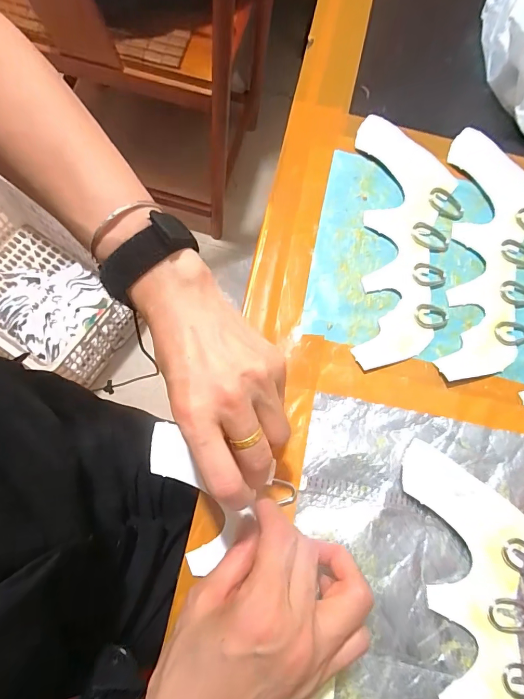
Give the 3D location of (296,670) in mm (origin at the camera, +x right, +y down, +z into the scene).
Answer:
(16, 152, 172)

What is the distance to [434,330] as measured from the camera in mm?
320

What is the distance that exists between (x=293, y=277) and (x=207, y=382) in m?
0.150

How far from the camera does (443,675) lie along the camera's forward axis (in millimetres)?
240

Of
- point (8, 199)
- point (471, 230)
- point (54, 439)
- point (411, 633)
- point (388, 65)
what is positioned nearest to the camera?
point (411, 633)

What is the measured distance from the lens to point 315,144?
36.0cm

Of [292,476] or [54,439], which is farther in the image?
[54,439]

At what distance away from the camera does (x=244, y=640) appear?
169 mm

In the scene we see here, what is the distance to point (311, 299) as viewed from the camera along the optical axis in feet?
1.036

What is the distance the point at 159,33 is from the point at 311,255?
2.286ft

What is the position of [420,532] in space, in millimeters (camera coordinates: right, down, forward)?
(110, 130, 272)

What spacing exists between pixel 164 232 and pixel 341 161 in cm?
20.5

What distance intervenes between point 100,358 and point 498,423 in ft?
2.804

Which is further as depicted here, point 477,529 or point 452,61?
point 452,61

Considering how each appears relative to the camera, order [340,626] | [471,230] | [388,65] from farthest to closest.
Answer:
[388,65] → [471,230] → [340,626]

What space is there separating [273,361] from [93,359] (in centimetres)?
80.1

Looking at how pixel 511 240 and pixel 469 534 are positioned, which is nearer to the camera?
pixel 469 534

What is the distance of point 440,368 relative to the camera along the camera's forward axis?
0.307 metres

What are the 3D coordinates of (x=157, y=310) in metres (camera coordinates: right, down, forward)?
(-0.065, -0.022, 0.236)

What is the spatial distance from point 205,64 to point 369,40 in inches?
18.35

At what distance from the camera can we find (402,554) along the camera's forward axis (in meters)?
0.265

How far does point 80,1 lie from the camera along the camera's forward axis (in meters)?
0.661

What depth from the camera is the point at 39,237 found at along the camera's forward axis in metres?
1.017
